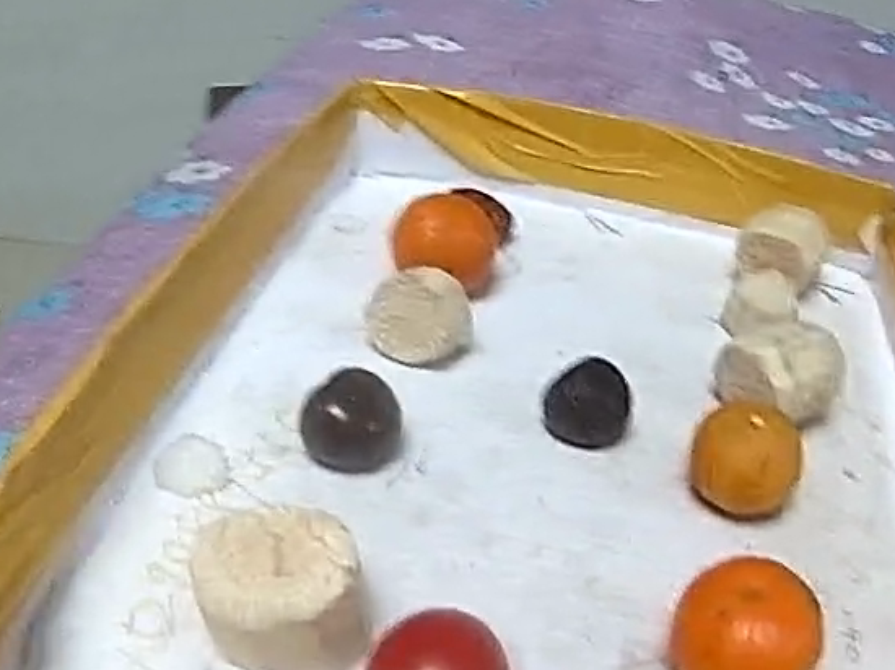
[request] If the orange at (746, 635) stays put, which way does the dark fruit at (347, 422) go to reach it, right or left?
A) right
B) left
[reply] A)
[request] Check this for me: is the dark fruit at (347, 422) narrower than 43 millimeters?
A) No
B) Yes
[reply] B)
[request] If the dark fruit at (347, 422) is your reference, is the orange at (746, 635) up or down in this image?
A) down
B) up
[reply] A)
